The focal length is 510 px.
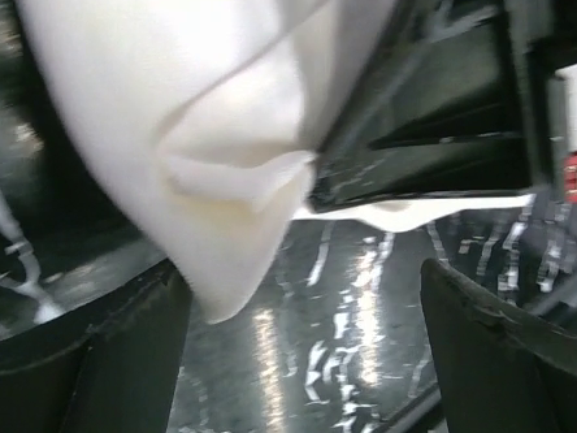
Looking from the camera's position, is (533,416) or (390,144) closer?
(533,416)

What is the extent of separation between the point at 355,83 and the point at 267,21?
40 millimetres

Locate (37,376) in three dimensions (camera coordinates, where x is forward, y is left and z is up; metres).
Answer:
(0.067, 0.032, -0.021)

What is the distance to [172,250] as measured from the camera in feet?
0.492

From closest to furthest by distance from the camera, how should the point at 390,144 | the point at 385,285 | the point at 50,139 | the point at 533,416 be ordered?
the point at 533,416, the point at 50,139, the point at 390,144, the point at 385,285

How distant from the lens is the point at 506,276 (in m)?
0.343

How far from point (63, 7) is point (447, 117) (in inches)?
4.42

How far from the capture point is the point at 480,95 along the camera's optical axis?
0.150m

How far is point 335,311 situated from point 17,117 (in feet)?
0.510

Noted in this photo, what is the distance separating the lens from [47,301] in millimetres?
152

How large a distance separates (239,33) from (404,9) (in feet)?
0.166

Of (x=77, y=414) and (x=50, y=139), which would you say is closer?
(x=77, y=414)

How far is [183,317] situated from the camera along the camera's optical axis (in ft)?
0.463

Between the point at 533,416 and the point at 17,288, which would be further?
the point at 17,288

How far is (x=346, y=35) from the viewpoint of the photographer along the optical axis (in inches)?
6.91

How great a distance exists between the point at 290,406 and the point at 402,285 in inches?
3.27

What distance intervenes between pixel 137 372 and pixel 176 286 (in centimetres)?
3.0

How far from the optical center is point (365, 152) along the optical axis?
0.169 m

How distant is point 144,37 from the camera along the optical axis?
5.53 inches

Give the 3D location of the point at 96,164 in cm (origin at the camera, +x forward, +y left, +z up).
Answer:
(14.6, 5.4, 1.5)

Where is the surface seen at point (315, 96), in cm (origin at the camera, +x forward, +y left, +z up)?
(17.7, -0.9, 4.2)

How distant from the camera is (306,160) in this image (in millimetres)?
178

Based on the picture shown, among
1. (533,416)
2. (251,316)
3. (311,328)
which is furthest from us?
(311,328)
